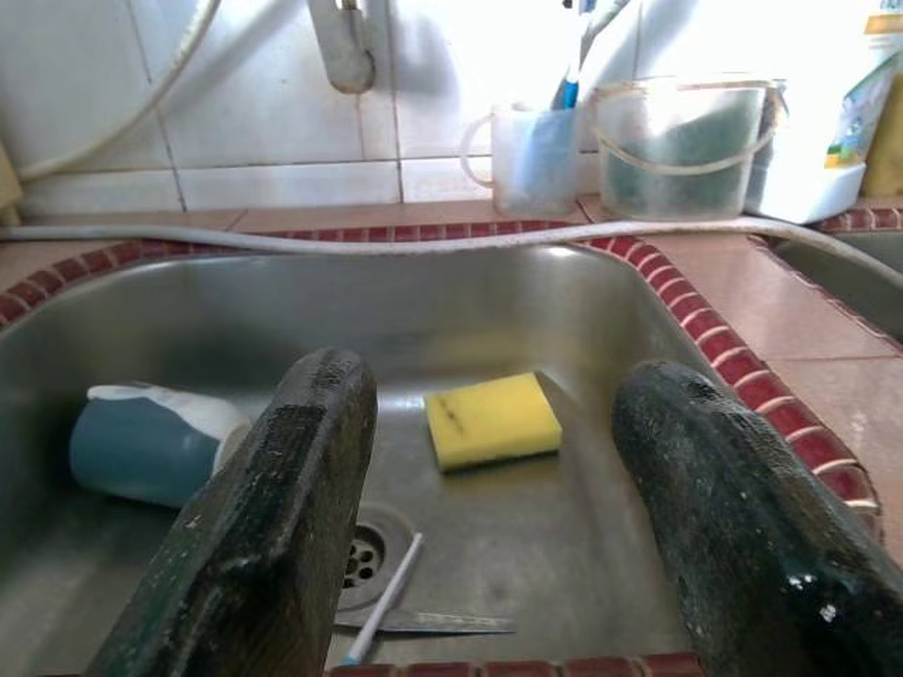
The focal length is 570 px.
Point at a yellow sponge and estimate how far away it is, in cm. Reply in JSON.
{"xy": [494, 419], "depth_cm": 43.6}
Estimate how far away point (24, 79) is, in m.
0.441
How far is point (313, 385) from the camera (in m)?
0.086
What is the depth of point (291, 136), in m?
0.467
